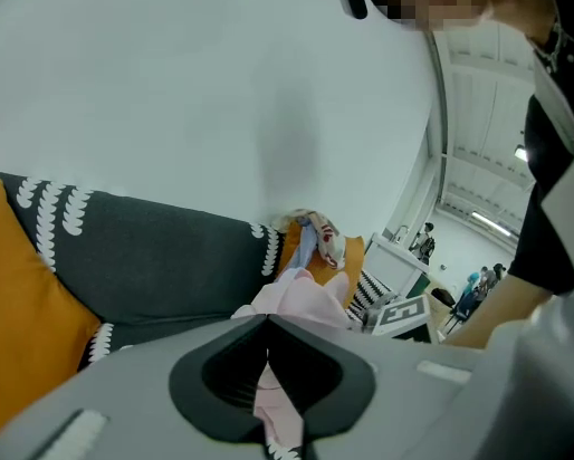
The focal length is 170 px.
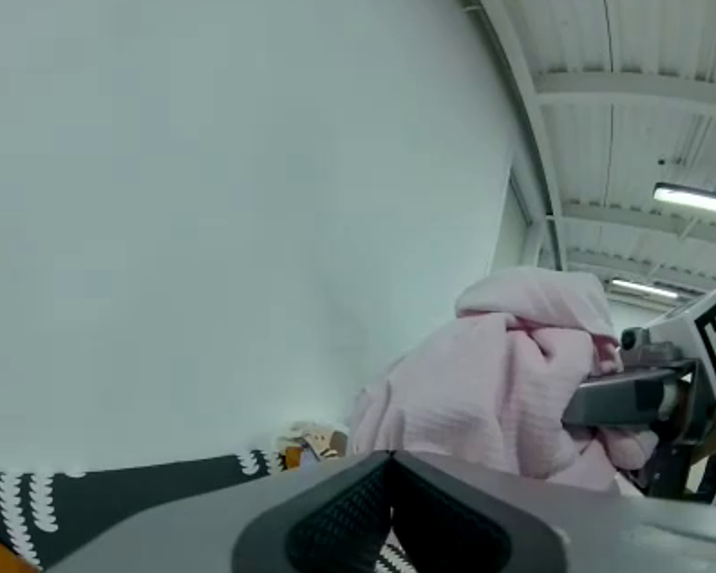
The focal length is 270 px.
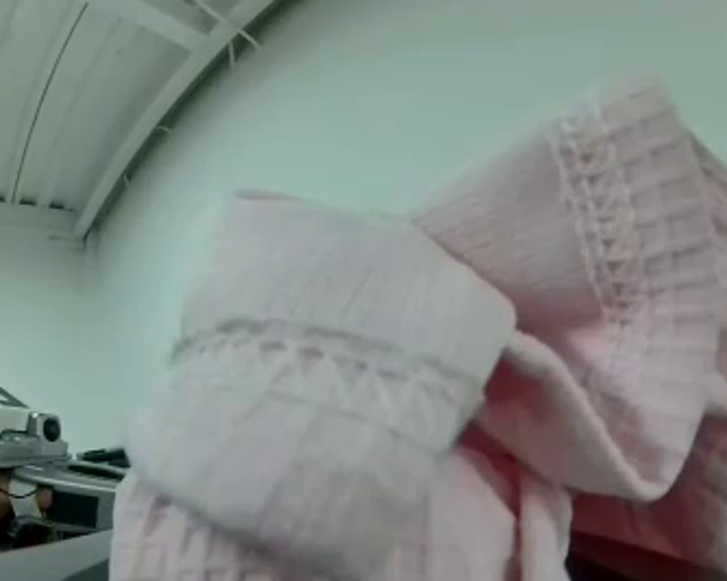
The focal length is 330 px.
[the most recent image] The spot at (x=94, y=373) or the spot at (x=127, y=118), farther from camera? spot at (x=94, y=373)
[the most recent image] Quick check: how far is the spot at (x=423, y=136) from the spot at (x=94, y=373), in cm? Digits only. 253.4
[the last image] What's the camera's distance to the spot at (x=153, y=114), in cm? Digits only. 151.0
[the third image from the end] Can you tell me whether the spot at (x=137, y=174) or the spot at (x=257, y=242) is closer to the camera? spot at (x=137, y=174)
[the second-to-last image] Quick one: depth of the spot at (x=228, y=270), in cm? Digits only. 57.3
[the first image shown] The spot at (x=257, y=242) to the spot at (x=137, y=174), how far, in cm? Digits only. 36.5
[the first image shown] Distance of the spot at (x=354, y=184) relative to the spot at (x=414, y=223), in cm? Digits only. 270.3
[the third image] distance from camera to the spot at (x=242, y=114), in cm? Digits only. 133.9
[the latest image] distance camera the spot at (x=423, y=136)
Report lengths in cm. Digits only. 89.1
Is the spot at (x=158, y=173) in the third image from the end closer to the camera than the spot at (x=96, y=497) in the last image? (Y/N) N
